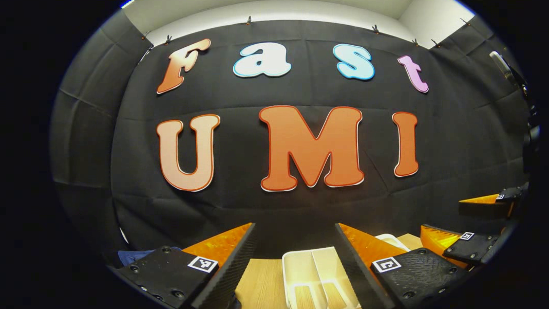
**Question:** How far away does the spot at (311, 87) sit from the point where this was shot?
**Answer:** 55.0 centimeters

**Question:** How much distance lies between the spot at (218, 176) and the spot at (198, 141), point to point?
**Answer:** 15.8 centimeters

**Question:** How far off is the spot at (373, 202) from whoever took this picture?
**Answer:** 53.7 centimeters

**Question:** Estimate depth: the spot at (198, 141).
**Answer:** 55.0 centimeters

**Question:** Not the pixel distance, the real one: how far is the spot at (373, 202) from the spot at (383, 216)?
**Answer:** 10.2 centimeters

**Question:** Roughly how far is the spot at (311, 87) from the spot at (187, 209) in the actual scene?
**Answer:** 72.6 centimeters

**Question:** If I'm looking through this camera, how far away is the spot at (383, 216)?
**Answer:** 52.6 centimeters

